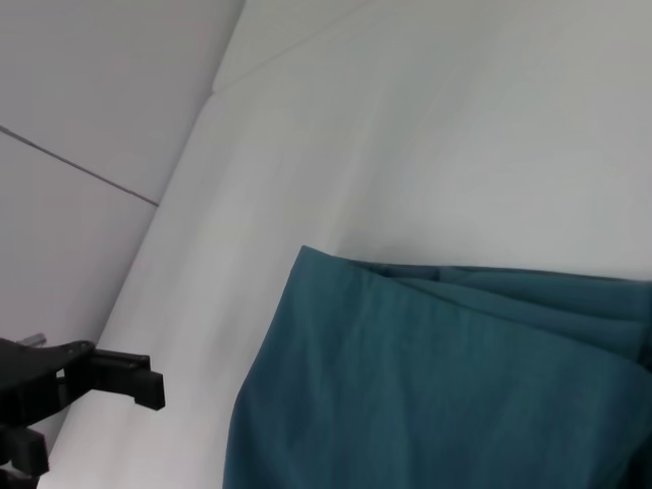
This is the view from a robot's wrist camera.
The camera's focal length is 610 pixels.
Identify whichever of pixel (215, 80) and pixel (582, 125) lies farther from the camera.
(a) pixel (215, 80) (b) pixel (582, 125)
a
Q: distance between pixel (582, 125) and pixel (88, 198)?
(a) 386.1 cm (b) 71.5 cm (c) 125.4 cm (d) 220.1 cm
b
What depth does the camera see pixel (528, 155) at?
(a) 33.0 cm (b) 21.9 cm
a
How far does pixel (88, 198) lie from the point of view of this shot?
(a) 85.6 cm (b) 166.5 cm (c) 323.9 cm (d) 44.0 cm
a
